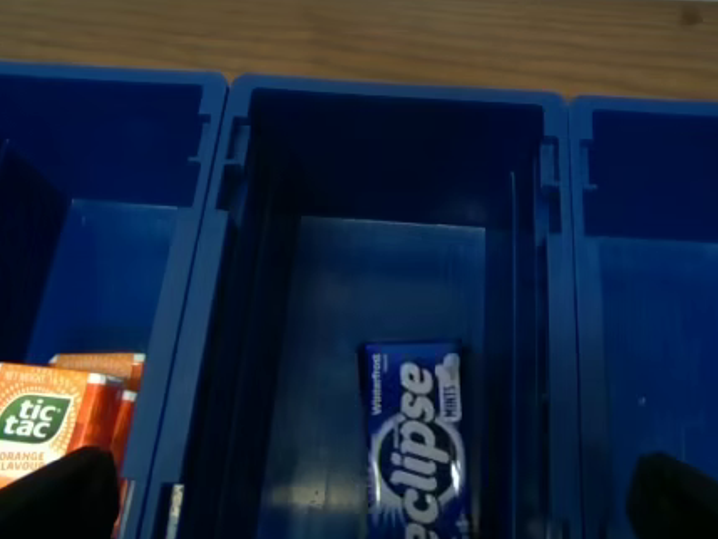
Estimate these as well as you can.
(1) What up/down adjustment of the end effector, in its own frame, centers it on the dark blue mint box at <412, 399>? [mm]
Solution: 48 millimeters down.
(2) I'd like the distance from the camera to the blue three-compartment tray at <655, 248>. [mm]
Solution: 224 millimeters.
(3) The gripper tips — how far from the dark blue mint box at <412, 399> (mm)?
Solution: 87 millimeters.
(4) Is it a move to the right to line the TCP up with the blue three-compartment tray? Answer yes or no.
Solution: Yes.
